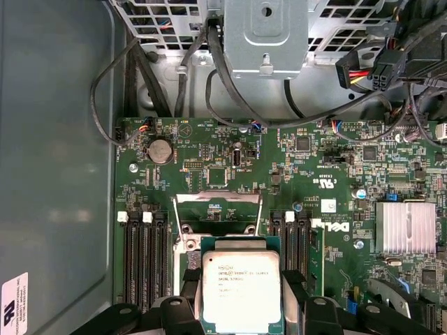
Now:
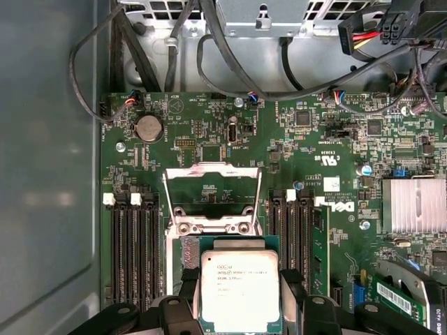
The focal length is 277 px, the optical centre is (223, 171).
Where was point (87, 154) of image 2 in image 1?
[103, 175]
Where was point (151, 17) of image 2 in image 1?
[164, 47]
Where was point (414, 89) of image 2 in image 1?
[407, 118]
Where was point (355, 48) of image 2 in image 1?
[351, 83]
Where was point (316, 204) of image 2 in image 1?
[313, 226]
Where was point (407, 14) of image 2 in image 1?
[394, 66]
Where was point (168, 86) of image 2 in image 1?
[178, 111]
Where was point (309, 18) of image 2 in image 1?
[310, 50]
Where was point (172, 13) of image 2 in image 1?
[183, 45]
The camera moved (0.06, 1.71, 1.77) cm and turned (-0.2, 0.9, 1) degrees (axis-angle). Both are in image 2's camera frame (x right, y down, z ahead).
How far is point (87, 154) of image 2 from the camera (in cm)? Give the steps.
Same point in image 1: (103, 175)
Lens distortion: small
With the camera's turn undone = (103, 175) rotated by (0.2, -0.9, -1) degrees = (98, 176)
Parallax in y = 176 - 154 = 22 px
Pixels from centre = 176 - 171 = 5 px
Depth = (focal length × move down - pixels from centre × move ahead) / parallax = (277 × 1.71 - 5 × 1.77) / 22 = (473.67 - 8.85) / 22 = 464.82 / 22 = 21.1 cm
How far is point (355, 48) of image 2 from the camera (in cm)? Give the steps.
Same point in image 1: (351, 83)
Lens distortion: small
With the camera's turn undone = (351, 83) rotated by (0.2, -0.9, -1) degrees = (344, 80)
Parallax in y = 80 - 48 = 32 px
Pixels from centre = 80 - 171 = -91 px
Depth = (focal length × move down - pixels from centre × move ahead) / parallax = (277 × 1.71 - (-91) × 1.77) / 32 = (473.67 - (-161.07)) / 32 = 634.74 / 32 = 19.8 cm
